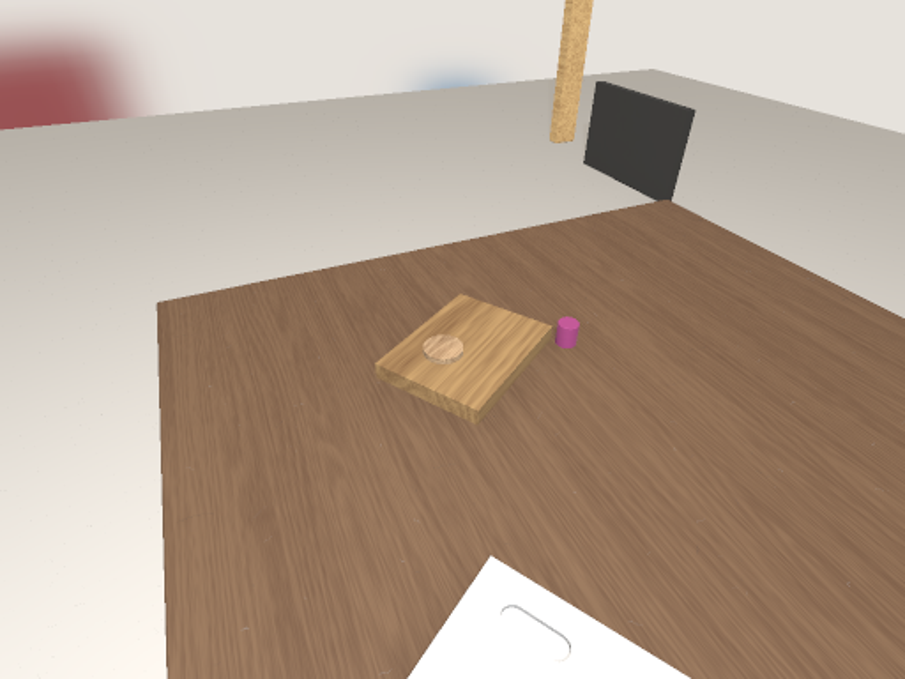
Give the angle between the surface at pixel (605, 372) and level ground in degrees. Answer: 0°
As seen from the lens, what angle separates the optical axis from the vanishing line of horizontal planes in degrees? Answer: 37°
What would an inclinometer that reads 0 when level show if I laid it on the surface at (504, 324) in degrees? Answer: 0°
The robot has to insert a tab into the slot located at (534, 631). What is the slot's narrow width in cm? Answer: 2 cm
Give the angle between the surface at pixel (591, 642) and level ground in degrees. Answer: 0°
